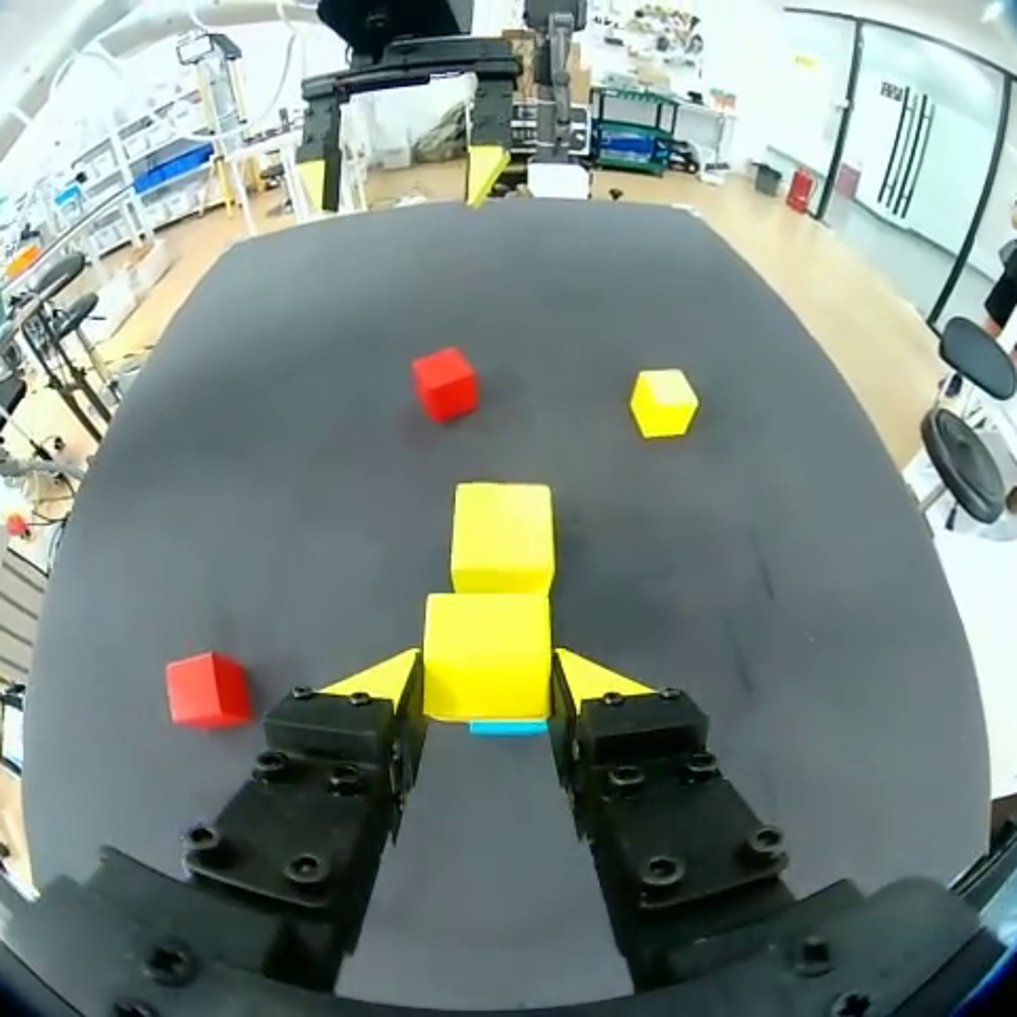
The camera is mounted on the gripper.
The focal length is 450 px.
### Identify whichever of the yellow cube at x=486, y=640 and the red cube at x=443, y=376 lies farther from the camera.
The red cube.

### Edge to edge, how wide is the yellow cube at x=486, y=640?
28 mm.

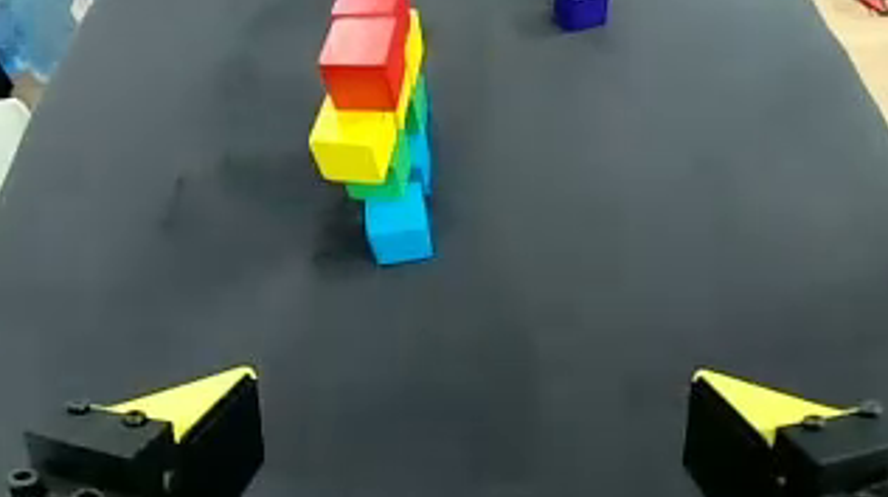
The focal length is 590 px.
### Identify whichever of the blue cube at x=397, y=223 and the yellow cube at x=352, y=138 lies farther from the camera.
The blue cube.

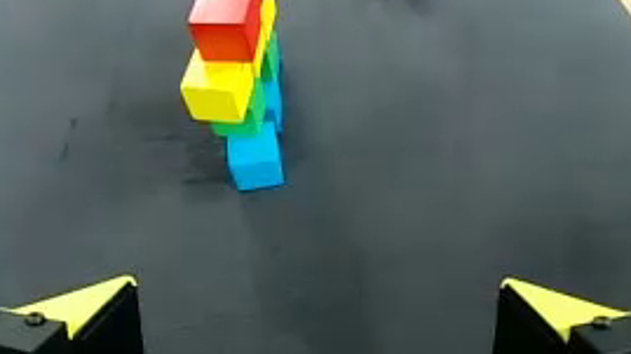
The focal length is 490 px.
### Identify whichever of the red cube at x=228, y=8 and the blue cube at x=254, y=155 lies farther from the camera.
The blue cube.

